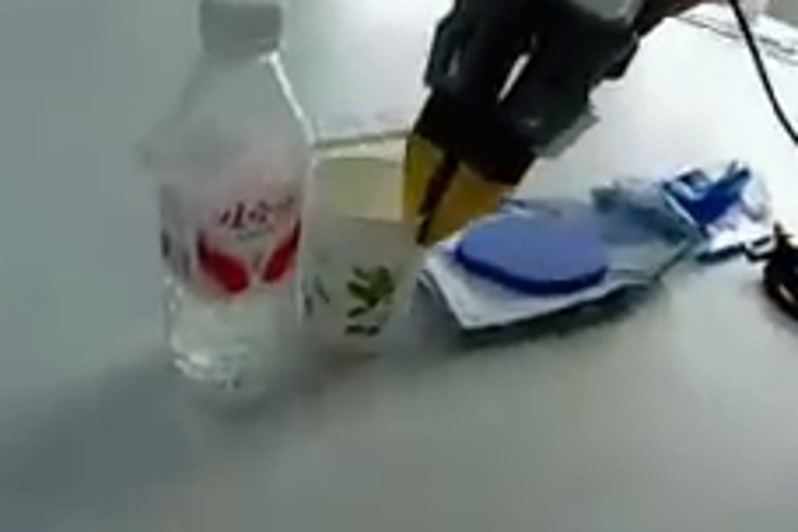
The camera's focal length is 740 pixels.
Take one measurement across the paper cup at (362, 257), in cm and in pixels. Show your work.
Physical span ≈ 10.2 cm
Edge pixels: (362, 148), (362, 351)
Apparent span = 351 − 148 = 203 px
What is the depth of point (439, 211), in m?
0.329
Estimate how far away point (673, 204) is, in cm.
52.8
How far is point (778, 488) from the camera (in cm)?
32.9
